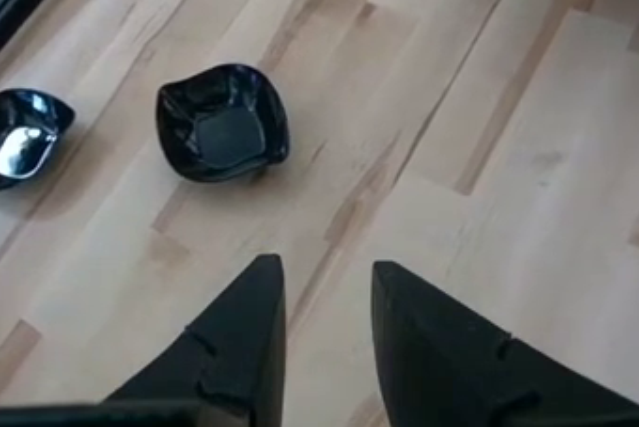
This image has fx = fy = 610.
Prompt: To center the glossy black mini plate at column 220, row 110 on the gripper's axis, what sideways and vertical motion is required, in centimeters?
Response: left by 5, then down by 4

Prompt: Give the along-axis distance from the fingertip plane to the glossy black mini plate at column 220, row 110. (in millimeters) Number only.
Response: 317

